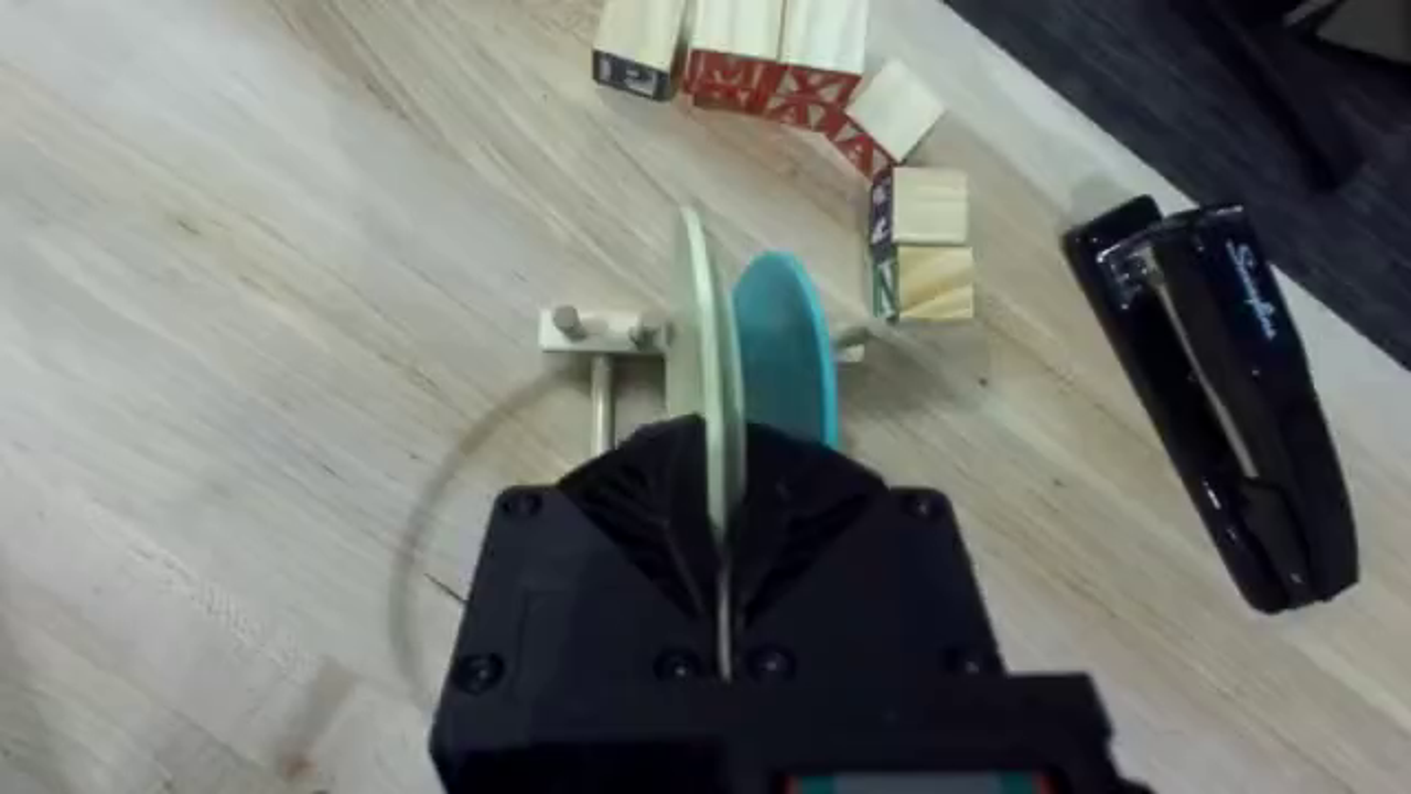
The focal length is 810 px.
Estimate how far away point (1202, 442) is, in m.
0.337
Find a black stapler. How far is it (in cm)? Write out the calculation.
Position in the image: (1224, 398)
Endpoints: (1137, 199), (1335, 593)
Size in the image = √((1335 − 1137)² + (593 − 199)²) = 441 px
True size ≈ 17.5 cm
Depth = focal length × true size ÷ size in the image = 810 × 17.5 ÷ 441 = 32.1 cm
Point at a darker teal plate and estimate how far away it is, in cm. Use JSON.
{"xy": [785, 362], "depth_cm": 23.9}
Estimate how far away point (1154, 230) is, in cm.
30.9
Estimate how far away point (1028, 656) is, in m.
0.337
